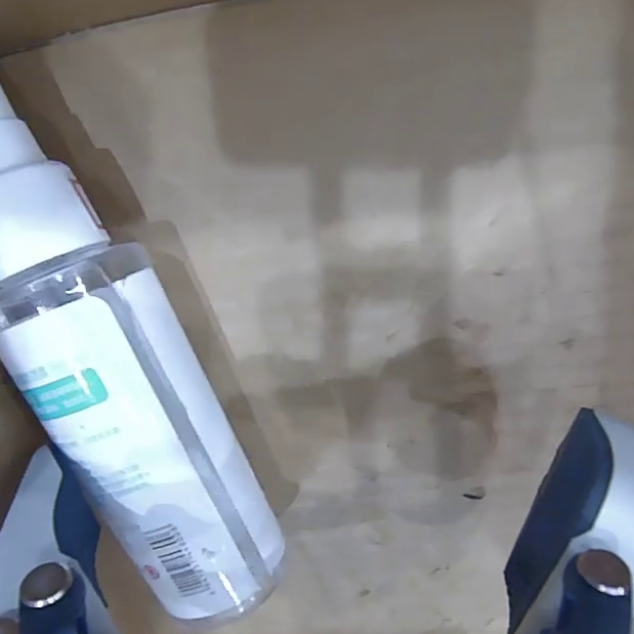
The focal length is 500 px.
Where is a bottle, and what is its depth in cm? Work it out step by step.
Pixel: (81, 325)
Edge pixels: (12, 378), (162, 288)
Apparent size = √((162 − 12)² + (378 − 288)²) = 175 px
Physical size ≈ 3.9 cm
Depth = focal length × physical size ÷ apparent size = 500 × 3.9 ÷ 175 = 11.1 cm
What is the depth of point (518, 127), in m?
0.118
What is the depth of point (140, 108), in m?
0.122
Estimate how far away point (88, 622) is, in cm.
7.9
